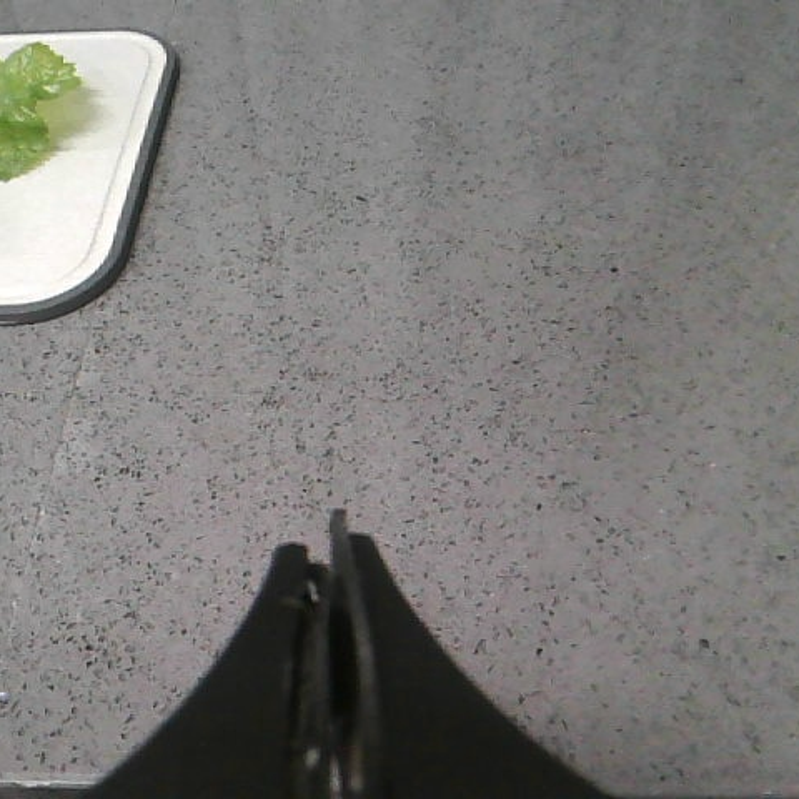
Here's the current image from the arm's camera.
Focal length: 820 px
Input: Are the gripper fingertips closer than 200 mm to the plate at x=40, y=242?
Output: Nope.
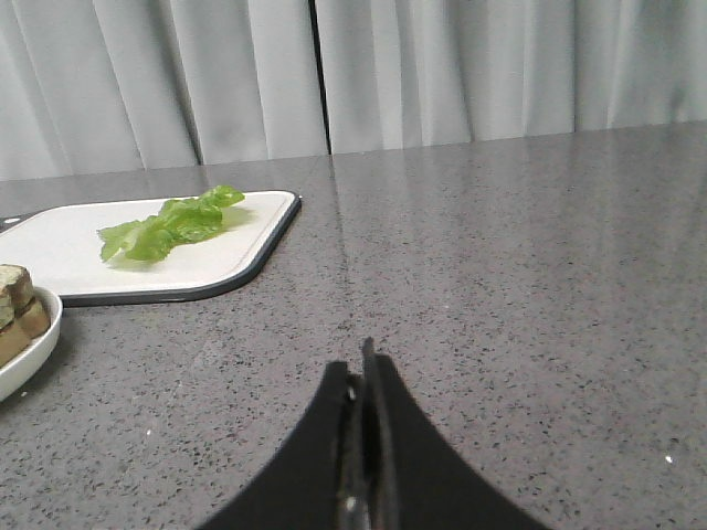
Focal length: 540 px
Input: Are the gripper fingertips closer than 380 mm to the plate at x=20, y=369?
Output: Yep.
